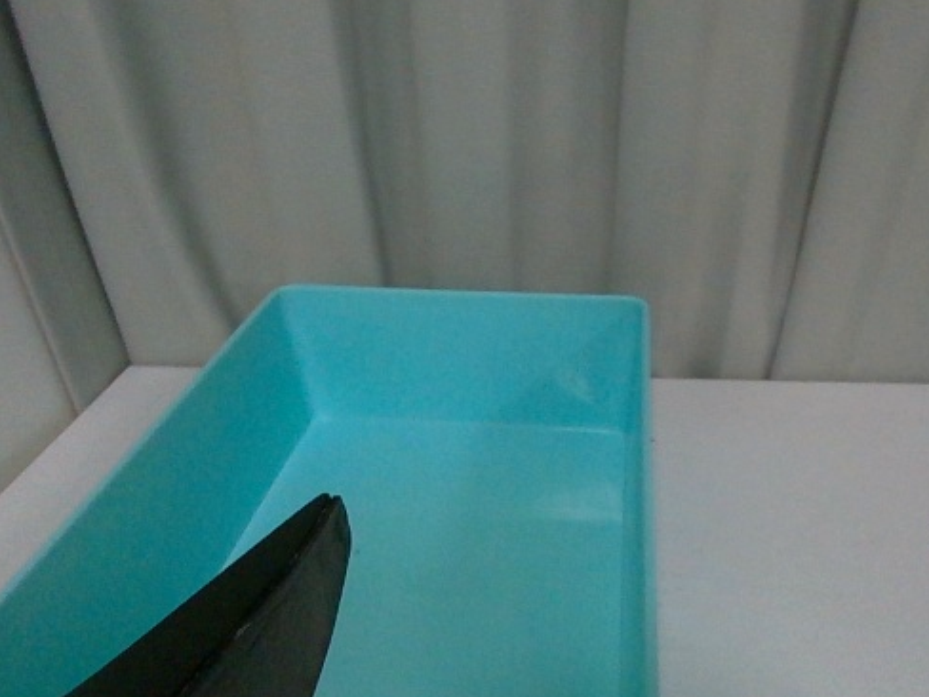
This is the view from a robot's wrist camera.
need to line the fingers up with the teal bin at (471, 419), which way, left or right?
left
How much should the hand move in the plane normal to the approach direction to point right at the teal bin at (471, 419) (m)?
0.080m left, 0.241m down
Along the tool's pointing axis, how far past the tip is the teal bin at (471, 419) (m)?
about 0.350m
